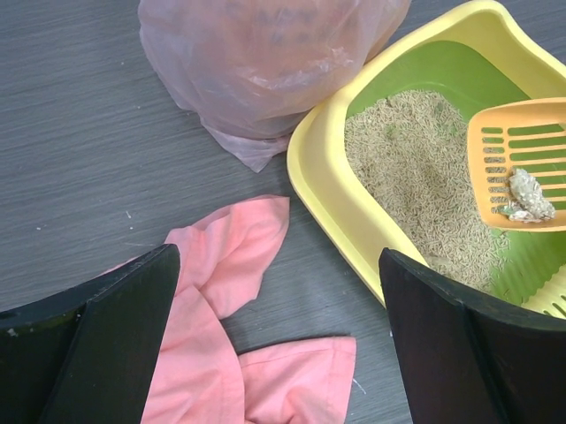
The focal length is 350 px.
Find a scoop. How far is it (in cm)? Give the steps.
Position in the image: (517, 136)
Endpoints: (516, 102), (516, 230)
Size in the image = 230 - 102 = 128 px
Actual size ≈ 10.4 cm
Depth = focal length · actual size / size in the image = 350 · 10.4 / 128 = 28.4 cm
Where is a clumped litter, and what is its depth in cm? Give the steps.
Position in the image: (405, 141)
Endpoints: (378, 100), (492, 270)
Size in the image = √((492 - 378)² + (270 - 100)²) = 205 px
Actual size ≈ 24.9 cm
Depth = focal length · actual size / size in the image = 350 · 24.9 / 205 = 42.5 cm
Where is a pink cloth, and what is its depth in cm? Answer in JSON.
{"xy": [297, 382], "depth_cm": 37.2}
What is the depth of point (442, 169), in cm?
42.6
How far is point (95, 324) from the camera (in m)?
0.08
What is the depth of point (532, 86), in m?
0.35
